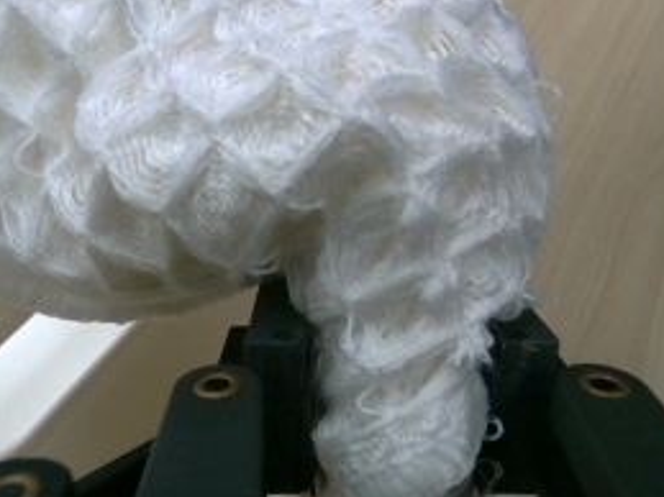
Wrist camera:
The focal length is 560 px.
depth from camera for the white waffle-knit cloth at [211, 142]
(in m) 0.070
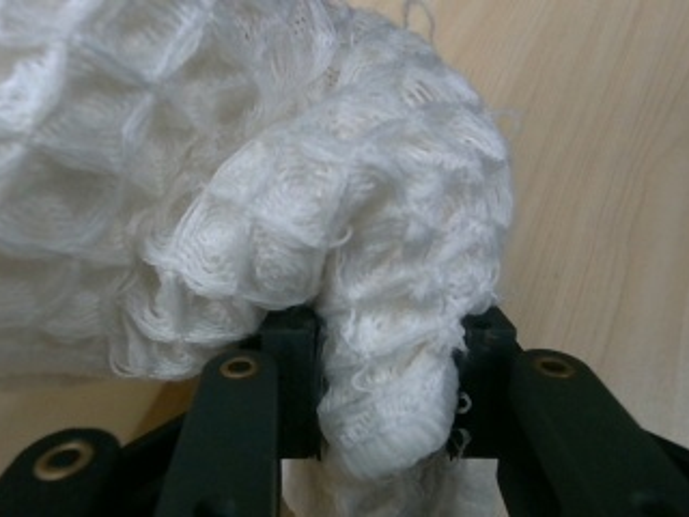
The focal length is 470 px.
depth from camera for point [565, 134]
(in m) 0.203
